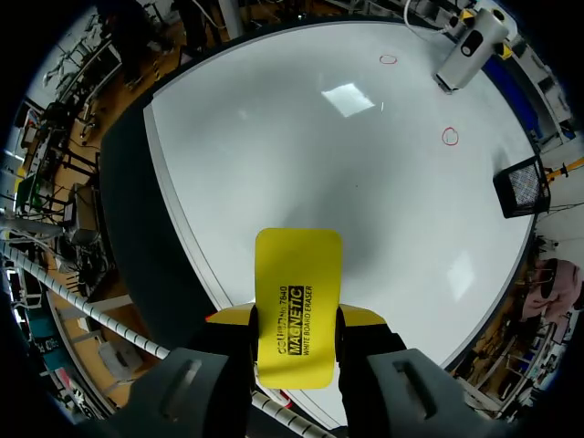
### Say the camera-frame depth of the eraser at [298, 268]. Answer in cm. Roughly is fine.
10 cm

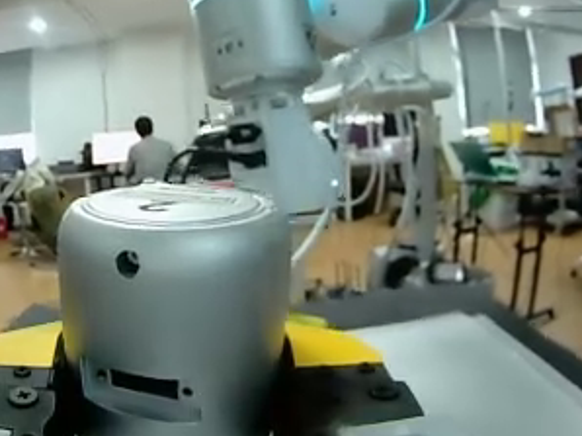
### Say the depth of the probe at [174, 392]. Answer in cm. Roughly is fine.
7 cm

